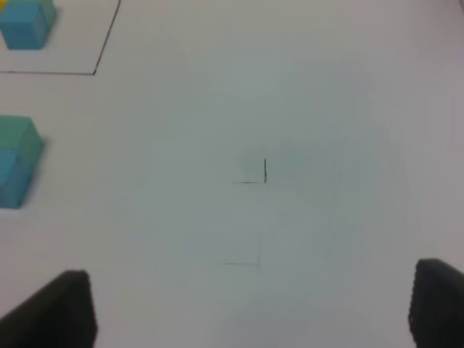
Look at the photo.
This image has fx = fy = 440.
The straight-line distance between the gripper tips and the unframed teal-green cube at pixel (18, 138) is 0.362 meters.
